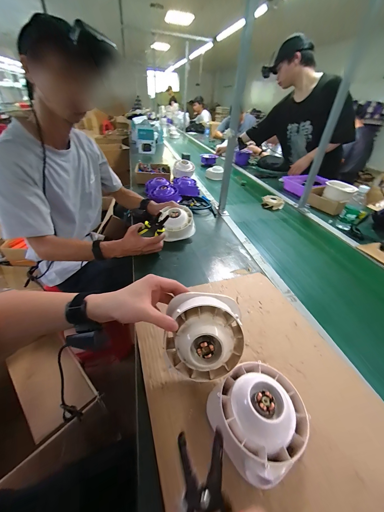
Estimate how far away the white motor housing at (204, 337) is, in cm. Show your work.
Endpoints: (203, 292), (203, 382)
True span ≈ 15.0 cm
Apparent span = 382 - 292 = 90 px
Focal length ≈ 210 px
Depth = focal length * true span / apparent span = 210 * 15.0 / 90 = 35.0 cm
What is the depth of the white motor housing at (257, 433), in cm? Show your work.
Endpoints: (229, 373), (292, 467)
True span ≈ 17.5 cm
Apparent span = sqrt((292 - 229)^2 + (467 - 373)^2) = 113 px
Depth = focal length * true span / apparent span = 210 * 17.5 / 113 = 32.5 cm
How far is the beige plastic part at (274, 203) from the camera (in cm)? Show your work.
Endpoints: (261, 200), (284, 203)
True span ≈ 12.4 cm
Apparent span = sqrt((284 - 261)^2 + (203 - 200)^2) = 23 px
Depth = focal length * true span / apparent span = 210 * 12.4 / 23 = 113.2 cm
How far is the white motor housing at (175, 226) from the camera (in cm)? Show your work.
Endpoints: (159, 219), (193, 219)
True span ≈ 12.8 cm
Apparent span = 193 - 159 = 34 px
Depth = focal length * true span / apparent span = 210 * 12.8 / 34 = 79.1 cm
